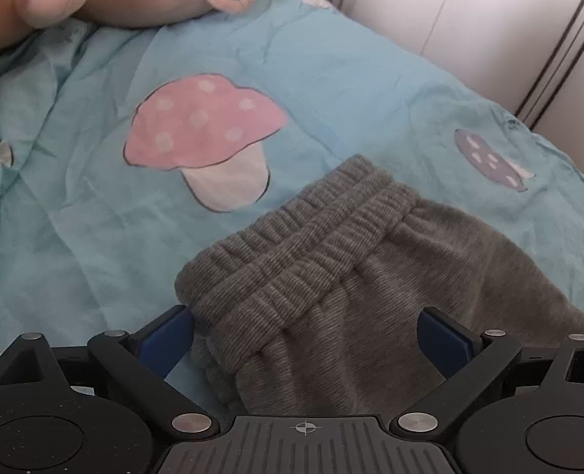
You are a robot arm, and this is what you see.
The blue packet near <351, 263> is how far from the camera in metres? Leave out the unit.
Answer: No blue packet in this image
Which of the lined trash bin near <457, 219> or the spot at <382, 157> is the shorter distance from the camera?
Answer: Not in view
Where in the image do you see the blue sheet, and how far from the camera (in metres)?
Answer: <73, 199>, 0.235 m
